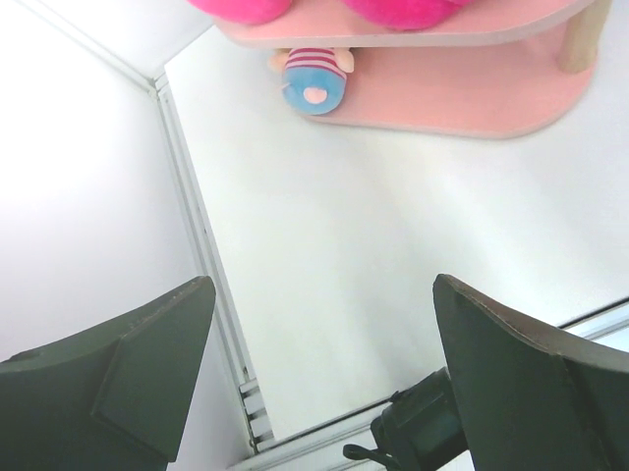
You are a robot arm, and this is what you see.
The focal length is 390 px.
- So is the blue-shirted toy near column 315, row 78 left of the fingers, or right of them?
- Left.
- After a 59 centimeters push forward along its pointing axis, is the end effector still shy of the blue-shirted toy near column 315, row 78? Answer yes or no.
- No.
